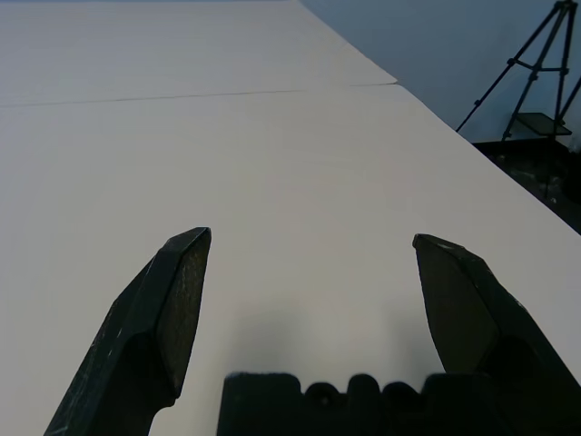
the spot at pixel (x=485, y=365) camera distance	80 millimeters
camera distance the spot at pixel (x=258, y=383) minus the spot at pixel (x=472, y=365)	-22 millimeters
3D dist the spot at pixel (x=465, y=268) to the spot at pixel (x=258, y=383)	63 millimeters
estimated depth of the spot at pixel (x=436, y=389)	61 millimeters
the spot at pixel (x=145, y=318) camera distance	70 millimeters
